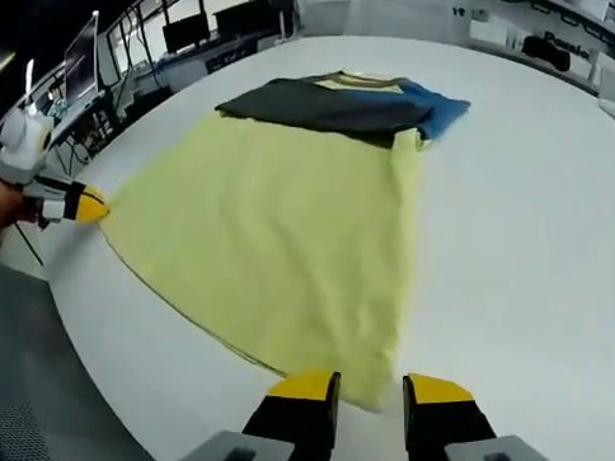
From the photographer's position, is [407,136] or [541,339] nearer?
[541,339]

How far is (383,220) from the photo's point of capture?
17.4 cm

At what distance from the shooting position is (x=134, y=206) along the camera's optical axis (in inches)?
10.22

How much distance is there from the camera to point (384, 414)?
0.100 meters

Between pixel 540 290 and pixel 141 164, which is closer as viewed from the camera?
pixel 540 290

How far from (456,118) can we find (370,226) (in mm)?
220

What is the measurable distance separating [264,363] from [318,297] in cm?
4.7

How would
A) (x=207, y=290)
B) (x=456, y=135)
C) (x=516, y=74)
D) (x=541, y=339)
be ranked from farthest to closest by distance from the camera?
(x=516, y=74) > (x=456, y=135) > (x=207, y=290) > (x=541, y=339)

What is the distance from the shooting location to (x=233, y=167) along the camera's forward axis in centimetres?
26.0

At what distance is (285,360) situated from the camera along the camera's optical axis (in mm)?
127

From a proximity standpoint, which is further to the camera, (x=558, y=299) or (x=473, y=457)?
(x=558, y=299)

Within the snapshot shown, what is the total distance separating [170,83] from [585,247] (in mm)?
2734

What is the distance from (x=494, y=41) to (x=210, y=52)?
211.3 centimetres

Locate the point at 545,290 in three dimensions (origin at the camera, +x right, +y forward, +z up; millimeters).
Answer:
(149, 118, -36)

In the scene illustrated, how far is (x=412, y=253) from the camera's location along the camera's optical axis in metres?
0.155

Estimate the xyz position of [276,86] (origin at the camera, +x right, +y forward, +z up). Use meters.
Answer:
(-0.063, 0.415, 0.246)

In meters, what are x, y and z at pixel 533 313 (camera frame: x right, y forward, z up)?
(0.131, 0.111, -0.048)

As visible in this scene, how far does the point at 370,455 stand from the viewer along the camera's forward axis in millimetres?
87

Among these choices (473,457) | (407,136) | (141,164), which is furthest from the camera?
(141,164)

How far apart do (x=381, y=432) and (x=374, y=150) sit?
0.734ft

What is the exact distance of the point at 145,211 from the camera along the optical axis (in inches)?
9.69

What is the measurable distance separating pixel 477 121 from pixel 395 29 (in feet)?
3.712

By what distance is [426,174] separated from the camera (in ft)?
0.681
